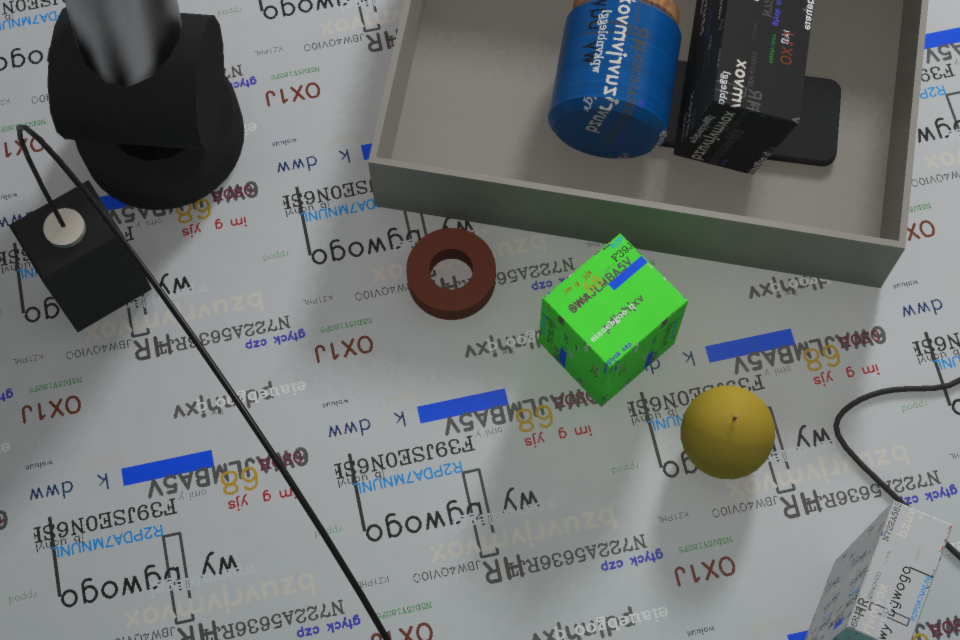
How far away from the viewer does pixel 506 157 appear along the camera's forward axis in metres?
1.222

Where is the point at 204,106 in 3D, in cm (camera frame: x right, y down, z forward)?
(-19.3, -14.9, 112.8)

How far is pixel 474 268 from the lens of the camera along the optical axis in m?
1.173

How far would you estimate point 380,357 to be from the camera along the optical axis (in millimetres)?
1170

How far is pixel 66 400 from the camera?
1159 mm

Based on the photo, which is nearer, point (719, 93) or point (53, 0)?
point (719, 93)

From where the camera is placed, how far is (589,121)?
3.819 feet

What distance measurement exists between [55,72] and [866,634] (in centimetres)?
64.3

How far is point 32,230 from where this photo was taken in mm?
1095

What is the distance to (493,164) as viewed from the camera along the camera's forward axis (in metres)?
1.220

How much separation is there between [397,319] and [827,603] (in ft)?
1.196

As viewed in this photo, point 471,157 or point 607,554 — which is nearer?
point 607,554

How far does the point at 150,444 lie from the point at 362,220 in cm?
22.7

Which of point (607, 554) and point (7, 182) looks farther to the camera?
point (7, 182)

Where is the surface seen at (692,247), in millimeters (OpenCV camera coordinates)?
(155, -53, 1179)

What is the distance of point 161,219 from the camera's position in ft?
3.965

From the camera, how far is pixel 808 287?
1.188 meters

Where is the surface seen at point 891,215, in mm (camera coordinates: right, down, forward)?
(297, -76, 1165)

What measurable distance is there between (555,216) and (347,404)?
0.666 ft

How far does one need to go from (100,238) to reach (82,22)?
14.4cm

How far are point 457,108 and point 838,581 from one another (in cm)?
45.7
